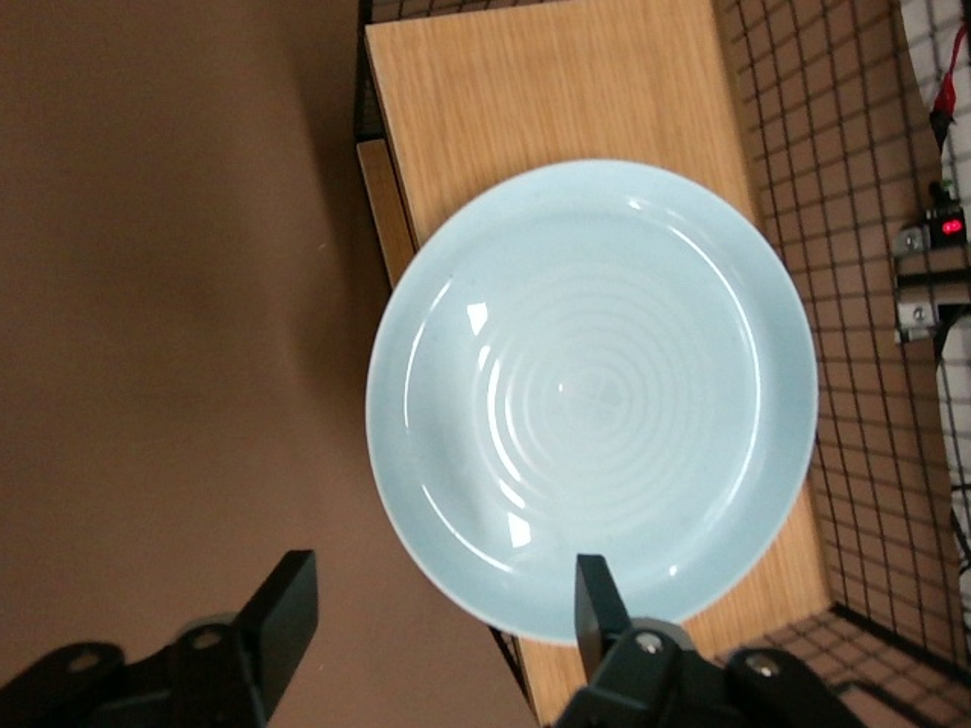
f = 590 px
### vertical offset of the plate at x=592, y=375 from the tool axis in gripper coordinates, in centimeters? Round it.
5 cm up.

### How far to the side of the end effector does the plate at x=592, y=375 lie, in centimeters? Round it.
5 cm to the right.

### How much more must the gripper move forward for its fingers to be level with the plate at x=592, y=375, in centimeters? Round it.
About 8 cm.

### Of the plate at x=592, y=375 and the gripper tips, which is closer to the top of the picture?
The plate at x=592, y=375.

